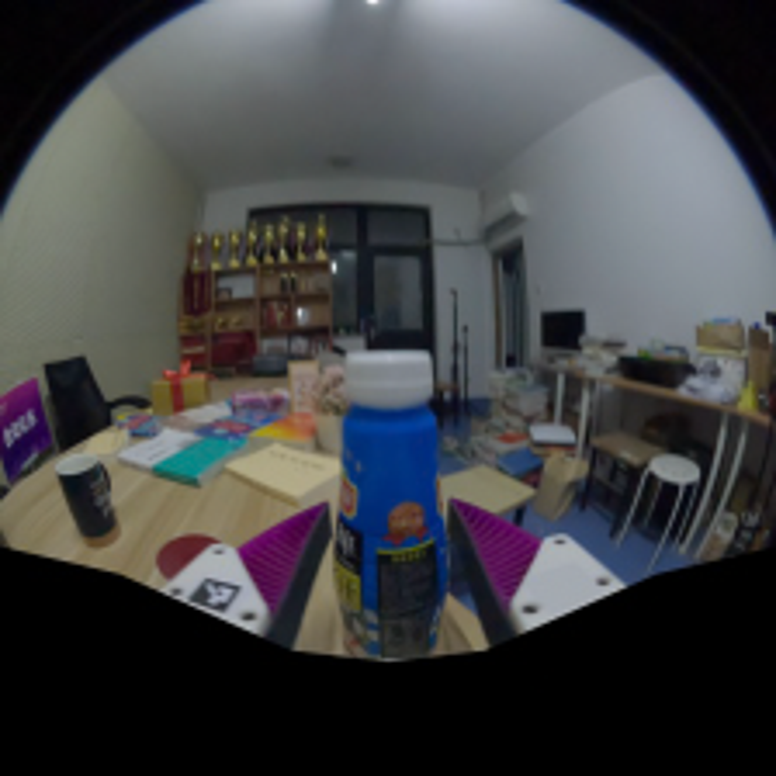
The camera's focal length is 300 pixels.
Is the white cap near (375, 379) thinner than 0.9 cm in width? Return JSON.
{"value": false}
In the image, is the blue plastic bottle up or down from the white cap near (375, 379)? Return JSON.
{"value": "down"}
